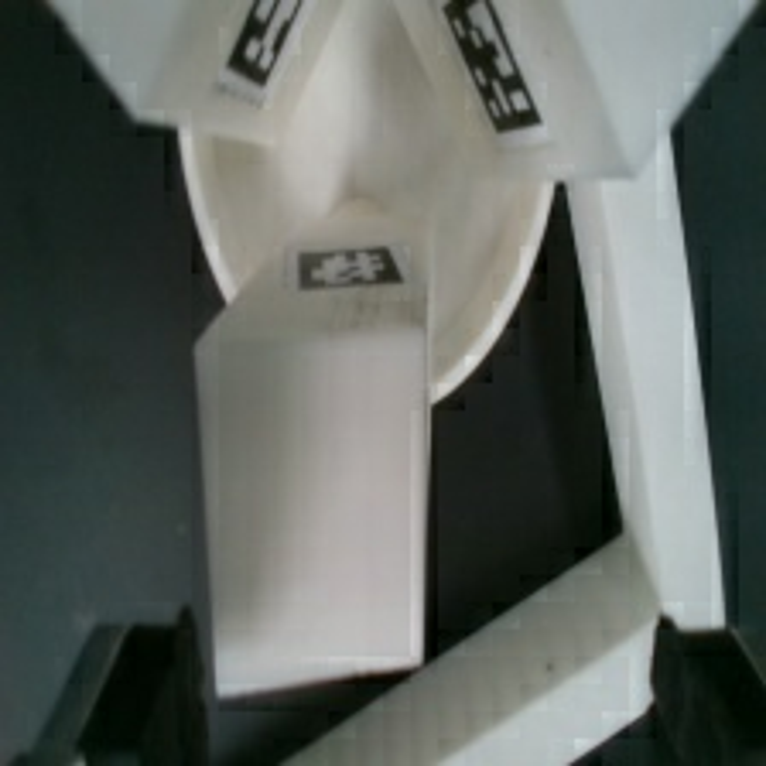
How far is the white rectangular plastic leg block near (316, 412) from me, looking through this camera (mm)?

About 84 mm.

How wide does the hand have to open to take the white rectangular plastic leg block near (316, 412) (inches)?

About 1.3 in.

